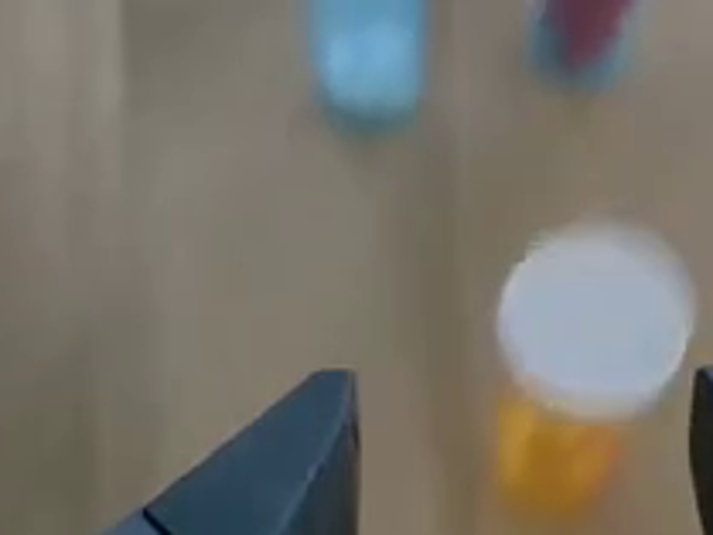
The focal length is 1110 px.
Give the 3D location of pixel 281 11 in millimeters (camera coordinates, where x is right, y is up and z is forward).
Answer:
(-17, 59, 253)

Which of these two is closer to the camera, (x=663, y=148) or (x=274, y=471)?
(x=274, y=471)

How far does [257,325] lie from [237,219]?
0.02 metres

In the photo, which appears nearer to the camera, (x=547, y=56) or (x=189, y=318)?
(x=189, y=318)

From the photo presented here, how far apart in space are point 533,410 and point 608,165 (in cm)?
8.5

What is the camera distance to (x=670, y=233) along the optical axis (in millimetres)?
219

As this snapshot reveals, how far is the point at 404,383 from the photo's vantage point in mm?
207

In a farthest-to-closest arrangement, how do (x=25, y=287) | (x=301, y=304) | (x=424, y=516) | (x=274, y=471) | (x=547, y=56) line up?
(x=25, y=287), (x=547, y=56), (x=301, y=304), (x=424, y=516), (x=274, y=471)

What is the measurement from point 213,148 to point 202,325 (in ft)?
0.14

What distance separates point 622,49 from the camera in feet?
0.79

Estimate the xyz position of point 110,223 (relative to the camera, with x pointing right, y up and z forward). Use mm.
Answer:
(-86, 16, 398)

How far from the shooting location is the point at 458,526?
0.19 meters

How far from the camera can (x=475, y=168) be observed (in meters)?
0.23

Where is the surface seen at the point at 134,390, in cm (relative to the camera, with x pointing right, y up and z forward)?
(-7.1, -4.0, 36.8)

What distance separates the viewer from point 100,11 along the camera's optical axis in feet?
1.46

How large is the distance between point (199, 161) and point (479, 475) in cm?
9.0

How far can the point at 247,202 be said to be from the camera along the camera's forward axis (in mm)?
230

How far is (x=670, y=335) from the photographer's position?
0.15 meters

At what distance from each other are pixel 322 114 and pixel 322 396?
0.481 ft

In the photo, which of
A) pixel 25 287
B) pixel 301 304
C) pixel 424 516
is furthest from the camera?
pixel 25 287

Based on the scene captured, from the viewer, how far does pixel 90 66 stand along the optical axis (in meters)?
0.43

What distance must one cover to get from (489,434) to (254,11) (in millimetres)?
115

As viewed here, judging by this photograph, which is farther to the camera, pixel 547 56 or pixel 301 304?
pixel 547 56
